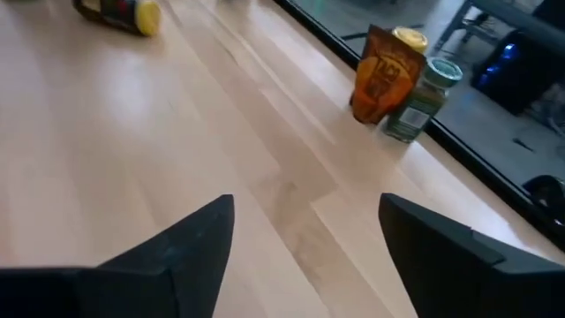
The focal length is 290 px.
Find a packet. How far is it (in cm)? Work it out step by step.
Pixel: (391, 63)
Edges: (361, 122), (400, 39)
Apparent span = √((400 − 361)² + (122 − 39)²) = 92 px
Real span ≈ 11.7 cm
Distance from the camera = focal length × real span ÷ apparent span = 290 × 11.7 ÷ 92 = 36.9 cm
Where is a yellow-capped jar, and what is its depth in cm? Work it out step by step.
Pixel: (130, 14)
Edges: (86, 18), (160, 18)
Apparent span = 160 − 86 = 74 px
Real span ≈ 10.9 cm
Distance from the camera = focal length × real span ÷ apparent span = 290 × 10.9 ÷ 74 = 42.7 cm
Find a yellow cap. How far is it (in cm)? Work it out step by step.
Pixel: (147, 18)
Edges: (135, 18), (160, 18)
Apparent span = 160 − 135 = 25 px
Real span ≈ 3.7 cm
Distance from the camera = focal length × real span ÷ apparent span = 290 × 3.7 ÷ 25 = 42.9 cm
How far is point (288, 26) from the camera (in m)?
0.55
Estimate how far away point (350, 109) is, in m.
0.42
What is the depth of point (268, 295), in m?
0.24
